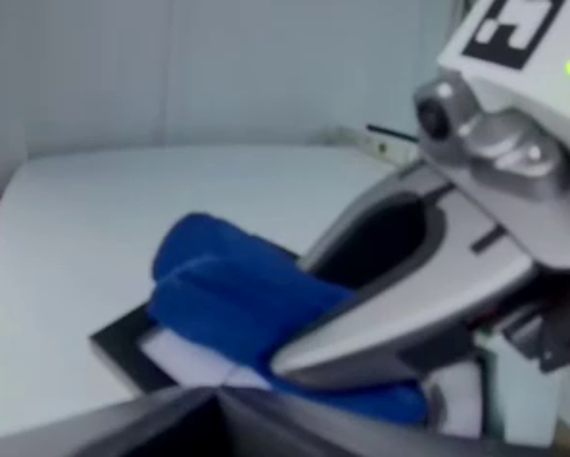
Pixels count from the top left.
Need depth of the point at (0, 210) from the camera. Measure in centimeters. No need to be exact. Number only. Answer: 20
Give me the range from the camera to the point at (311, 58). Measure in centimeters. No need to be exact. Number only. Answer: 70
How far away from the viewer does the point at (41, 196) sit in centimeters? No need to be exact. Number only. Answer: 24
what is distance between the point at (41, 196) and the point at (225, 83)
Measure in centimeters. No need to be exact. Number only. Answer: 44
